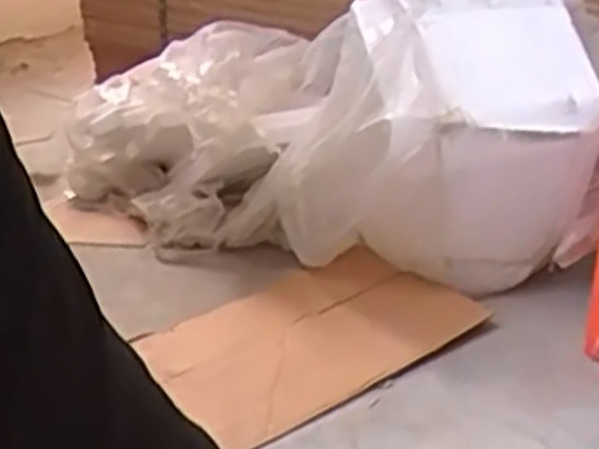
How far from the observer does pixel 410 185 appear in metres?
1.369

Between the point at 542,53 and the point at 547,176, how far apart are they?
176mm

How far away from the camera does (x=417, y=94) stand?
1.349 metres

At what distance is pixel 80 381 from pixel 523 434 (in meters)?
1.027

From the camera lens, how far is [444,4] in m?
1.503

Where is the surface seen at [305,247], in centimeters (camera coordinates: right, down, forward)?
(0.9, 3.7, 153.1)

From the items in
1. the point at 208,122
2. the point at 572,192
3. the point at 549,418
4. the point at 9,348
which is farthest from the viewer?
the point at 208,122

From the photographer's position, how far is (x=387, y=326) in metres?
1.412

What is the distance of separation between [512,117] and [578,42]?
5.33 inches

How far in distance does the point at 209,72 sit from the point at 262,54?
0.149 metres

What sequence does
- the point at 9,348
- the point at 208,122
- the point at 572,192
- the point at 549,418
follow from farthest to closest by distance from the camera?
the point at 208,122
the point at 572,192
the point at 549,418
the point at 9,348

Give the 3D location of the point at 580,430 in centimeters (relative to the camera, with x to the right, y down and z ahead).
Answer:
(35.4, 26.0, 123.5)

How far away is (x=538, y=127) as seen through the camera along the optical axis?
1405mm

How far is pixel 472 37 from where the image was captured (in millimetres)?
1483

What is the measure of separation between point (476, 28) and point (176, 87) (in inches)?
19.37

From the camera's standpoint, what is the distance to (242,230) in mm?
1637

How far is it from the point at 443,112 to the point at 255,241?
1.456 feet

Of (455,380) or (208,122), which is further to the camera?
(208,122)

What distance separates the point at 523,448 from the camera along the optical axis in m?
1.199

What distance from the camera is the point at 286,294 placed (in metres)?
1.505

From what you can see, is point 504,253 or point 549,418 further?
point 504,253

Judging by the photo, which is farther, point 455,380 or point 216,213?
point 216,213

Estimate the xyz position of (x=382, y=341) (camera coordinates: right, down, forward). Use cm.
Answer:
(11.6, 16.4, 137.2)
